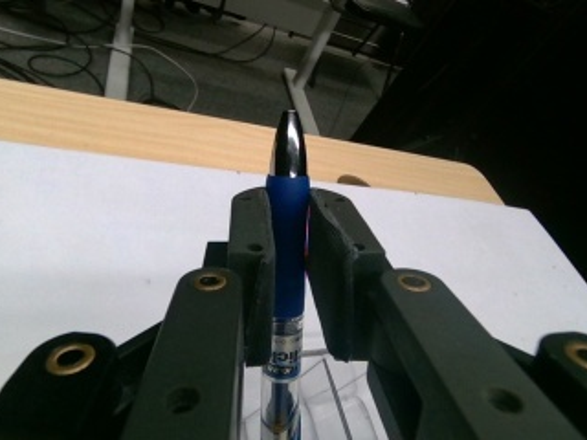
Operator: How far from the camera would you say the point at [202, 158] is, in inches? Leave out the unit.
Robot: 14.3
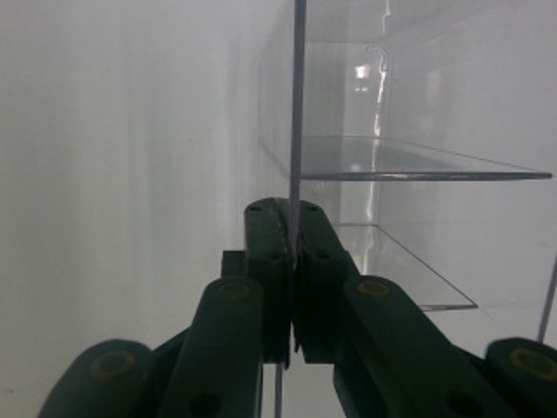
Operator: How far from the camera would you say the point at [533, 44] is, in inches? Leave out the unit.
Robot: 8.3
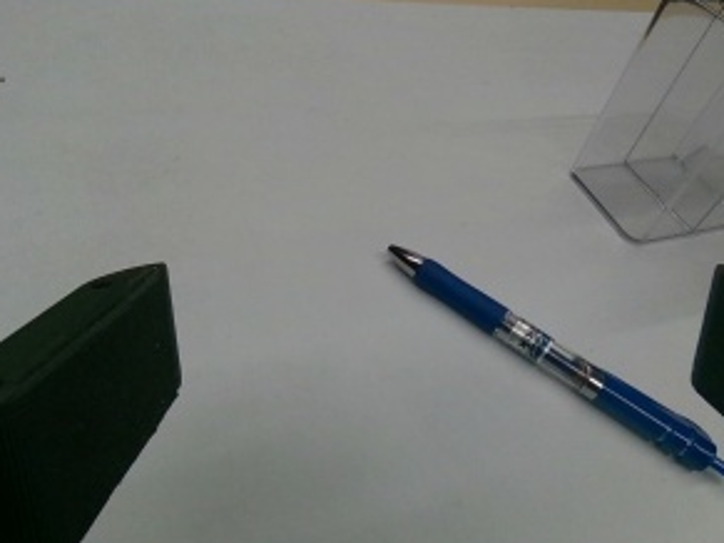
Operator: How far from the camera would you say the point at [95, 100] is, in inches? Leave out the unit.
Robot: 10.5
